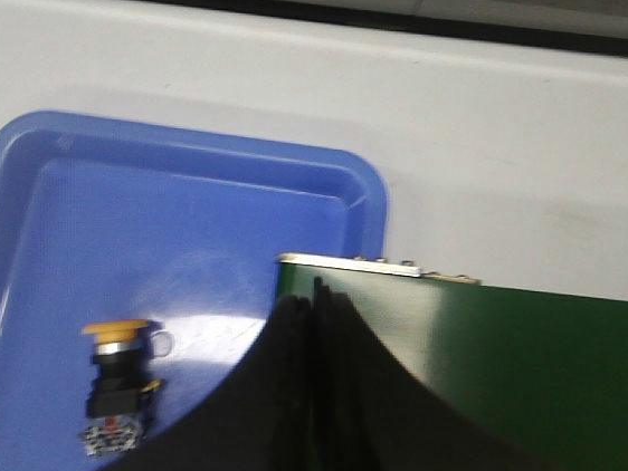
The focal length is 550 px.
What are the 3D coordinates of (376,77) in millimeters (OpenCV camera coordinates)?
(46, -116, 398)

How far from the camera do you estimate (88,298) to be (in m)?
0.365

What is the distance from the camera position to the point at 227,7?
1.334 feet

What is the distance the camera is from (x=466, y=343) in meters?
0.298

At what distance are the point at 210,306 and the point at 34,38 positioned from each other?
0.236 m

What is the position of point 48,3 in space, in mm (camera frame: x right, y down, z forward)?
(-198, -173, 401)

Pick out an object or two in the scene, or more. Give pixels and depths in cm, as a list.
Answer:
- button (119, 382): 32.4 cm
- blue tray (29, 162): 36.2 cm
- green belt (532, 364): 29.8 cm

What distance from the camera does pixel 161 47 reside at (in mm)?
397

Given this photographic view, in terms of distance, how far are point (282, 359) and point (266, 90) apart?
13.06 inches

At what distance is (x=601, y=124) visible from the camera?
0.394 m

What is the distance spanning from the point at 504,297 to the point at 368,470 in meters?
0.259

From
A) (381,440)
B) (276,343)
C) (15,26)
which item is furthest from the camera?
(15,26)

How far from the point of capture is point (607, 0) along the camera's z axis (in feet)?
1.100

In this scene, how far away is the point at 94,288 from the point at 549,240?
30.7cm

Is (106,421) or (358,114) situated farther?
(358,114)

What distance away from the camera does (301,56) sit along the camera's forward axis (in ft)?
1.311

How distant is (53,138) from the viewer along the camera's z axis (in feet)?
1.169

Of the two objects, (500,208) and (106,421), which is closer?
(106,421)
